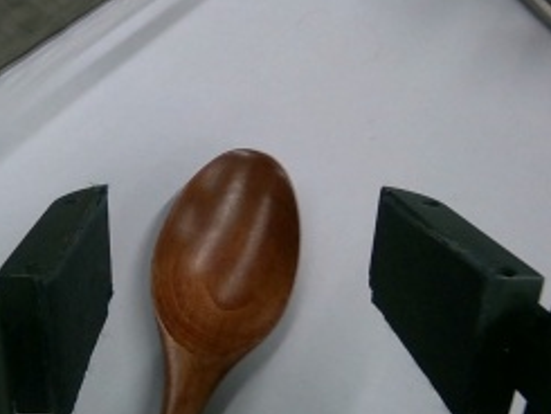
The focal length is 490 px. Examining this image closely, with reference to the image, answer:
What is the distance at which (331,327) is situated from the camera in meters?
0.151

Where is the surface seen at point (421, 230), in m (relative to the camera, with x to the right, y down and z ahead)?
(0.024, 0.004, 0.086)

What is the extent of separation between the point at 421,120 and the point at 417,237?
0.135 m

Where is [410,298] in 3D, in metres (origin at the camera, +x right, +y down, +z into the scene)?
(0.023, 0.016, 0.090)

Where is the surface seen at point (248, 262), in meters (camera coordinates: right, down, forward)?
(-0.008, 0.016, 0.139)

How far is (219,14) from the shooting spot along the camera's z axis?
221mm

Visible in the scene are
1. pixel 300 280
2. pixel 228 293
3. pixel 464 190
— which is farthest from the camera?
pixel 464 190

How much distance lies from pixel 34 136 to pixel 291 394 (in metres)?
0.120

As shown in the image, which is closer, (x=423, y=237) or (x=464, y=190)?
(x=423, y=237)

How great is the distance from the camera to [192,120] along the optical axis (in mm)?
183

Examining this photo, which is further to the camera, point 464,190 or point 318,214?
point 464,190

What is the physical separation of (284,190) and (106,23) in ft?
0.383

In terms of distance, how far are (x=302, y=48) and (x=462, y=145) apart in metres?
0.078

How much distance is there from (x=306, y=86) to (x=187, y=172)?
0.069 meters

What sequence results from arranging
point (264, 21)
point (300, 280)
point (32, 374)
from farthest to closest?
point (264, 21) → point (300, 280) → point (32, 374)

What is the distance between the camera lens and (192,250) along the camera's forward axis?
0.443 feet

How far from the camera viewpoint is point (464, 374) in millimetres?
77

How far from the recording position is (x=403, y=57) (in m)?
0.232

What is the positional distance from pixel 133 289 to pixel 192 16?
13.4 centimetres

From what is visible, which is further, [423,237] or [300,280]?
[300,280]

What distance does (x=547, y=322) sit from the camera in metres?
0.072

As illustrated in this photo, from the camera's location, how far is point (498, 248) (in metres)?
0.080

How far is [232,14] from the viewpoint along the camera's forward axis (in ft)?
0.732
